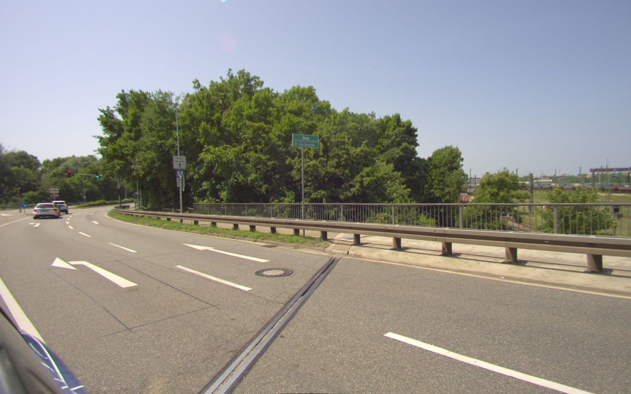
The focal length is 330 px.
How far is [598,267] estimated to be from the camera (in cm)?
574

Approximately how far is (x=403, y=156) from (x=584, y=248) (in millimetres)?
46647

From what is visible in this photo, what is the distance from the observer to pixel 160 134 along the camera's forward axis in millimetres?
30135

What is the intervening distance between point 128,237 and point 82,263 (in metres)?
6.57

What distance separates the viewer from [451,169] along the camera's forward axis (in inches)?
2677

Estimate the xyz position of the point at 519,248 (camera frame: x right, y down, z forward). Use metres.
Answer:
(4.21, 1.02, 6.59)

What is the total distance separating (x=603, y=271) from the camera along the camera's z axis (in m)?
5.69

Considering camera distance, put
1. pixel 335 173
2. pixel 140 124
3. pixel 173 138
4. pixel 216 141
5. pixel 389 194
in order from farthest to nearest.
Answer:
pixel 140 124
pixel 389 194
pixel 173 138
pixel 216 141
pixel 335 173

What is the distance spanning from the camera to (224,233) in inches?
540

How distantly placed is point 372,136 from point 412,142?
9238 mm

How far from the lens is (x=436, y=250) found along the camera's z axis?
810 cm

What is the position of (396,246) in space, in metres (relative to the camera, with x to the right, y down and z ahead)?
(2.26, 1.29, 8.64)

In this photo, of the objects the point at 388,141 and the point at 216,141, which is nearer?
the point at 216,141

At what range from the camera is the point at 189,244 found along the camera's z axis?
11565 mm

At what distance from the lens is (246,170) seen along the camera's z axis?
20092mm

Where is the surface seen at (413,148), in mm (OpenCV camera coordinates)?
(15715, -6959, 49952)

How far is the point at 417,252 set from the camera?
8.15 meters

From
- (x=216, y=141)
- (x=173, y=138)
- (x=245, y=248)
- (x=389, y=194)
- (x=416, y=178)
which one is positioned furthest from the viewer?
(x=416, y=178)

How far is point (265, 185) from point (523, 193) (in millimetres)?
28065

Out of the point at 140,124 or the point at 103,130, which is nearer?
the point at 140,124

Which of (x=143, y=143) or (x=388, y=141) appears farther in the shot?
(x=388, y=141)

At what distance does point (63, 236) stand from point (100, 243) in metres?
5.28

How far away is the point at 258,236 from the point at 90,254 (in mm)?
5126
